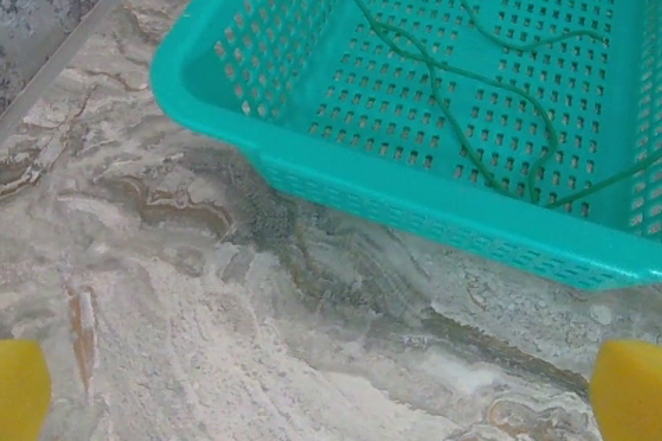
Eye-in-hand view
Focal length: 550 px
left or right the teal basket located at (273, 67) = left
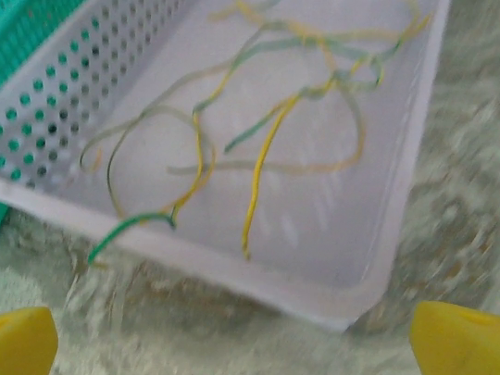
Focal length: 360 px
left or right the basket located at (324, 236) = right
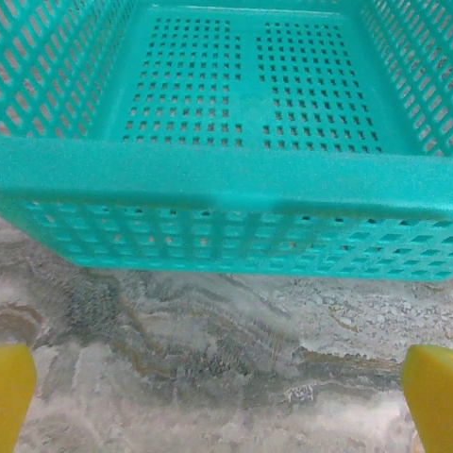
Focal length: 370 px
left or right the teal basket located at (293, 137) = right
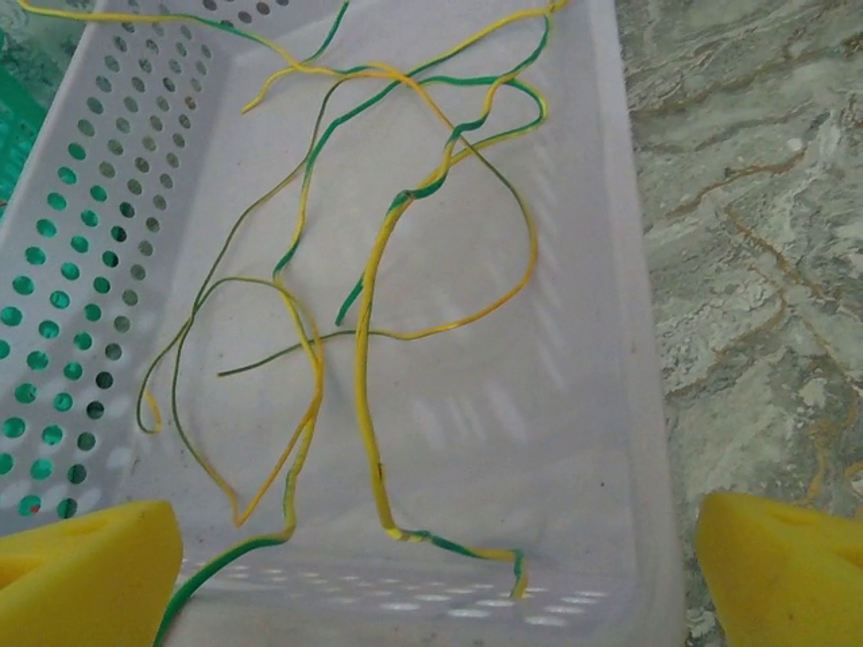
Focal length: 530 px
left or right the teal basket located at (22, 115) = left
